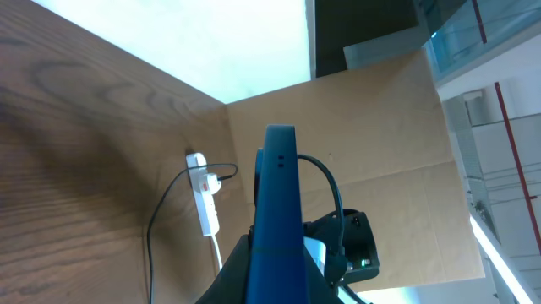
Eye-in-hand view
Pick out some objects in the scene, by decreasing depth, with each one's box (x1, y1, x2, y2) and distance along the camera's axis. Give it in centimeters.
- brown cardboard sheet: [227, 51, 484, 290], 98.9 cm
- white power strip: [186, 153, 221, 236], 66.3 cm
- white power plug: [199, 173, 221, 195], 65.7 cm

